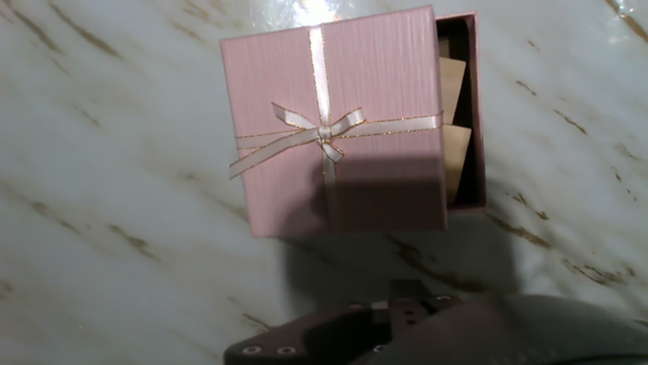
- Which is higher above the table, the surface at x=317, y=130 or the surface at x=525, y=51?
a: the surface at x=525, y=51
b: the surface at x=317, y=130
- b
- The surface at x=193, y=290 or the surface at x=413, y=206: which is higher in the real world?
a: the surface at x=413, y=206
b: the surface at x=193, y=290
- a
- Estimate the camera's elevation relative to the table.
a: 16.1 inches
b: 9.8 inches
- a
